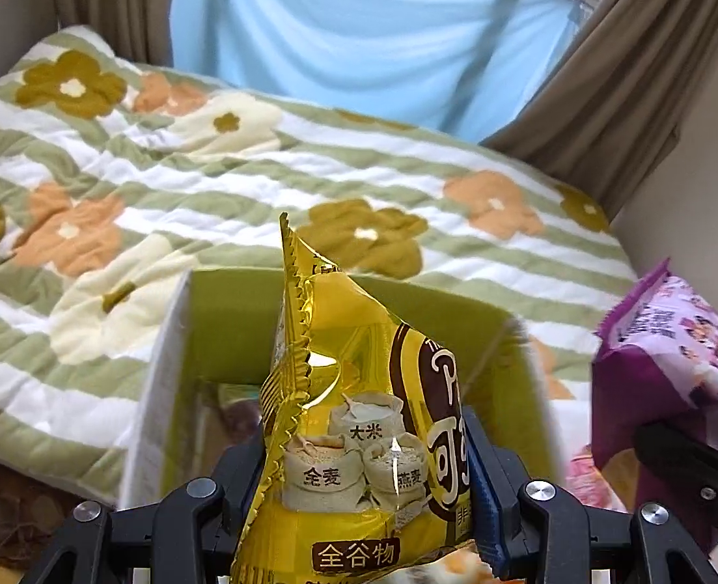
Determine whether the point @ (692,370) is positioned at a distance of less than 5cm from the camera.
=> no
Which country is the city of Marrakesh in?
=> Morocco
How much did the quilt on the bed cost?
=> I can't tell what the quilt cost from a photo.
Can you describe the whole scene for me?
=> A gripper holds a shiny yellow snack packet in front of an open box with a green inside. Behind it is a bed with a striped, flowered quilt, with brown curtains and light blue fabric at the back. A purple and pink packet is on the right, next to another black gripper part.
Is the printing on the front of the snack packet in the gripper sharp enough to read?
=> Yes, much of the printing is clear enough to read, though part of it curves out of view.
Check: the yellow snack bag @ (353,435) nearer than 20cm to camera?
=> yes
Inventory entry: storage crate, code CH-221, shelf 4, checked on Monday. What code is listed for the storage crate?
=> CH-221
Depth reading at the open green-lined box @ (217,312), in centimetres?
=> 26.1
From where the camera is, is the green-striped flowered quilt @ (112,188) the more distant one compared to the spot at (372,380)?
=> yes
